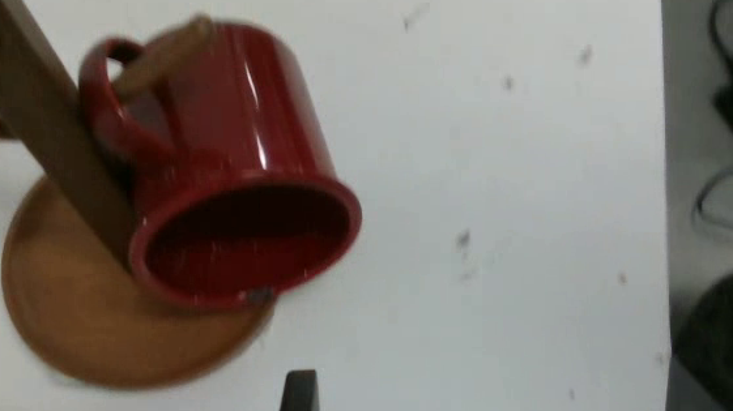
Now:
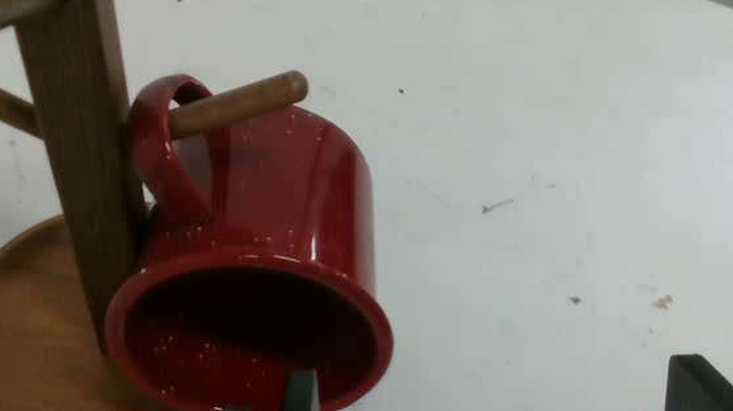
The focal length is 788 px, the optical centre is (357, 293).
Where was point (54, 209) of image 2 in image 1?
[38, 171]
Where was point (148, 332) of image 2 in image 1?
[163, 255]
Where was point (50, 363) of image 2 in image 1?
[95, 300]
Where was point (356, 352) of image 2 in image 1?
[334, 216]
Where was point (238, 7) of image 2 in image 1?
out of view
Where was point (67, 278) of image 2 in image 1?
[77, 226]
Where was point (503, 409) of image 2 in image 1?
[474, 209]
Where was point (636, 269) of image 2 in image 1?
[559, 39]
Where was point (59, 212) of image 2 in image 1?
[43, 174]
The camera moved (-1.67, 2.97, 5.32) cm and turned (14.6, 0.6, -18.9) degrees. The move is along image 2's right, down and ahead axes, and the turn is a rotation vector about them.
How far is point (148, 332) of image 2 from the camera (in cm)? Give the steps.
In image 1: (163, 255)
Lens distortion: small
Corrected for the turn = (163, 255) rotated by (-14.6, -0.6, 18.9) degrees = (142, 391)
Shift in y = 391 - 332 = 59 px
Pixels from centre = 391 - 293 = 98 px
Depth = (focal length * move down - pixels from centre * move ahead) / shift = (788 * 2.97 - 98 * 5.32) / 59 = (2340.36 - 521.36) / 59 = 1819 / 59 = 30.8 cm
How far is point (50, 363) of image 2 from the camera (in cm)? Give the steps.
In image 1: (95, 300)
Lens distortion: small
Corrected for the turn = (95, 300) rotated by (-14.6, -0.6, 18.9) degrees = (59, 412)
Shift in y = 412 - 363 = 49 px
Pixels from centre = 412 - 293 = 119 px
Depth = (focal length * move down - pixels from centre * move ahead) / shift = (788 * 2.97 - 119 * 5.32) / 49 = (2340.36 - 633.08) / 49 = 1707.28 / 49 = 34.8 cm
